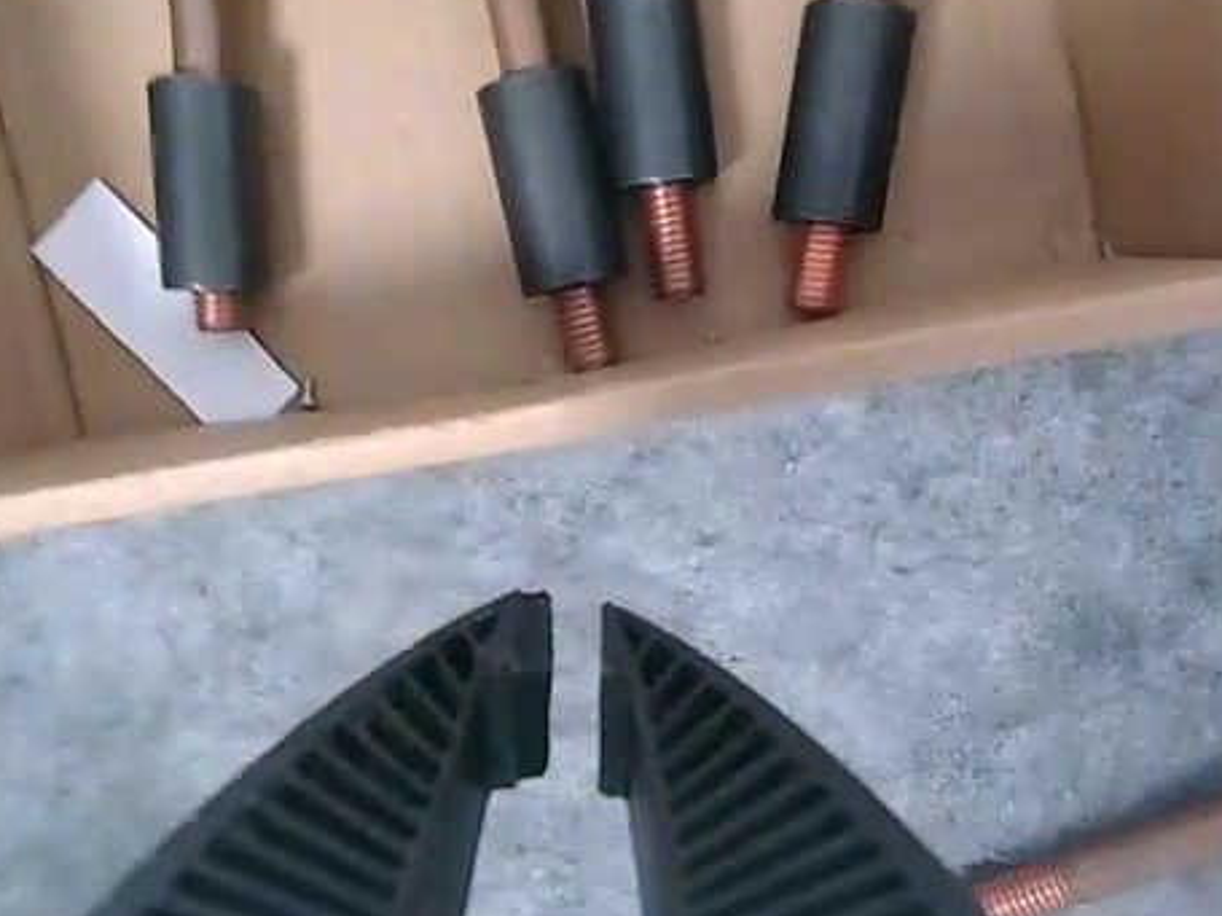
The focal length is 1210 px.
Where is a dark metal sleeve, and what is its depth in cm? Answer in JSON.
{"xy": [858, 38], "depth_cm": 18.9}
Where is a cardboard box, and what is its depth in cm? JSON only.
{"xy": [1115, 165], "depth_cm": 19.2}
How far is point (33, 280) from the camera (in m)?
0.21
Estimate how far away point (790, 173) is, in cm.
19.5
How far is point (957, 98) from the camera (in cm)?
20.3
